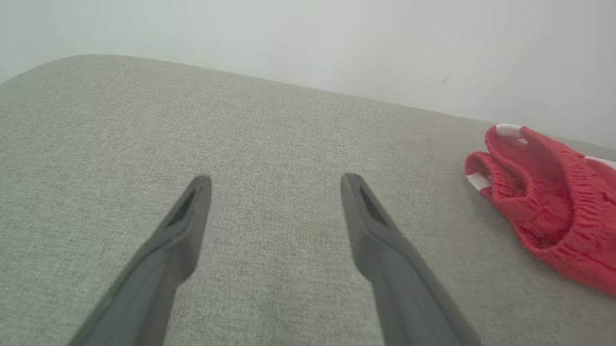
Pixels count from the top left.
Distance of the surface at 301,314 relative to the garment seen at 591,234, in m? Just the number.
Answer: 0.181
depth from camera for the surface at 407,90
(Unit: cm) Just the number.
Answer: 60.5
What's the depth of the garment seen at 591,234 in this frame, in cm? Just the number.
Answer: 20.0
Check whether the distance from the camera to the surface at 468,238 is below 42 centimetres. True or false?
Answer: True.
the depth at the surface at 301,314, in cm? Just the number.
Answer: 16.3
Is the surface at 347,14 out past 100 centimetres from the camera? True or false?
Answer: False.
